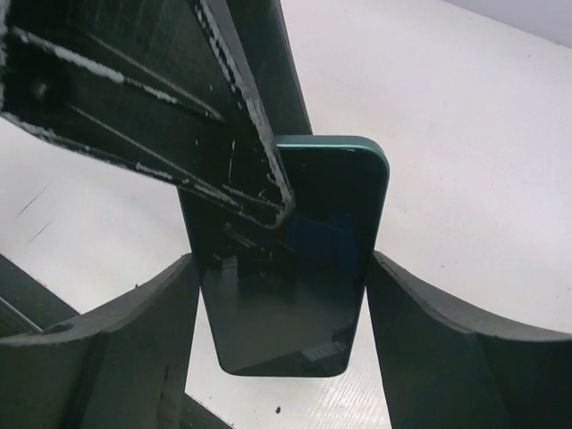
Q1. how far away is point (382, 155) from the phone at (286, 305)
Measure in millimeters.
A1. 80

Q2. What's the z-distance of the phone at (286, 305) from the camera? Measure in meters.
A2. 0.156

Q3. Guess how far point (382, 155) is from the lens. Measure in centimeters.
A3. 11.1

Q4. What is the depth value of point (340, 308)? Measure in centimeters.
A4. 15.5

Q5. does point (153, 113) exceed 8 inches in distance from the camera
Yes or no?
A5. No

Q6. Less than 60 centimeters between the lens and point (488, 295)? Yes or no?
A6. Yes

